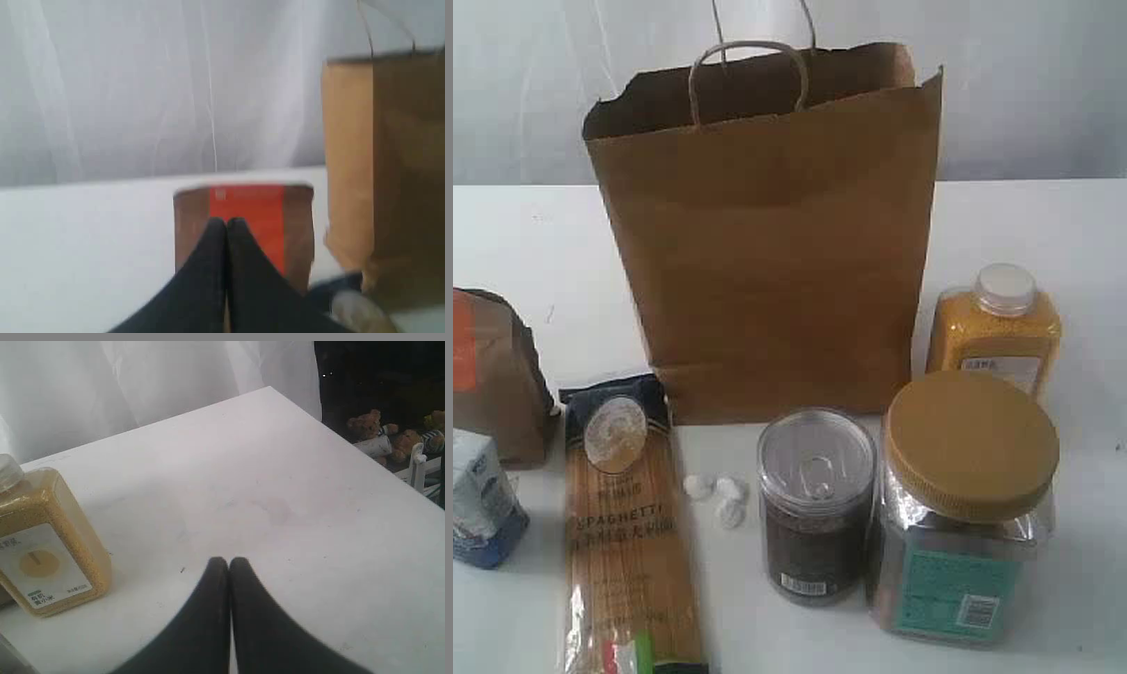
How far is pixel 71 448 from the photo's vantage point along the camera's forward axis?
777 mm

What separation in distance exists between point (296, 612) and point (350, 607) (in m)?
0.043

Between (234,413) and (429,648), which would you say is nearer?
(429,648)

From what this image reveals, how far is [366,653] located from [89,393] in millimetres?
701

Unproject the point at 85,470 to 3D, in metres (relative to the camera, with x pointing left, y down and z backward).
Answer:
(0.240, -0.039, -0.605)

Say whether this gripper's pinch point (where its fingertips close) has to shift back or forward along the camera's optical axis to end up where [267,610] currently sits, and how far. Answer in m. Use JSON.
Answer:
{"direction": "back", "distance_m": 0.038}

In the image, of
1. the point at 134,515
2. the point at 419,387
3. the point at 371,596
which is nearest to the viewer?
the point at 371,596

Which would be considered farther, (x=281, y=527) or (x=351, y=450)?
(x=351, y=450)

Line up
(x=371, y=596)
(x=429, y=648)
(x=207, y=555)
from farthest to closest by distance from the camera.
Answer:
(x=207, y=555) → (x=371, y=596) → (x=429, y=648)

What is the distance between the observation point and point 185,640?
71mm

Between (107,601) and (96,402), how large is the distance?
1.728 ft

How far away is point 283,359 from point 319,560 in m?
0.570

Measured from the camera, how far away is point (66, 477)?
600 mm

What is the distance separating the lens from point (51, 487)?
289 mm

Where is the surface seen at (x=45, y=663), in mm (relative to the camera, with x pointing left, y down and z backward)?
(155, 150, -302)

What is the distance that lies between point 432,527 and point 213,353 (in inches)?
23.00

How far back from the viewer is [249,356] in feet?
2.486

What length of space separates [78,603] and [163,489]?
0.650ft

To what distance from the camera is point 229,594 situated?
0.313 ft

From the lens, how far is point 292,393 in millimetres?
807

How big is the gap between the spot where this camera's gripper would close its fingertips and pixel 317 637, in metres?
0.181

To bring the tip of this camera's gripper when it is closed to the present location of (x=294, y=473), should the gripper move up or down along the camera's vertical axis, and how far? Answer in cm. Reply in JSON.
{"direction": "up", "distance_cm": 6.0}

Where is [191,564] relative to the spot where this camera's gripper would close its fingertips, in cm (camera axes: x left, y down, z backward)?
(3.4, 4.2, -24.0)

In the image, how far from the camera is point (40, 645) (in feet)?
1.046

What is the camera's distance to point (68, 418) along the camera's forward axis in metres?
0.746

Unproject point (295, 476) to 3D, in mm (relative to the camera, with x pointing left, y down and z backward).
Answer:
(-96, -21, -447)

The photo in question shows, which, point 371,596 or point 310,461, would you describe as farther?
point 310,461
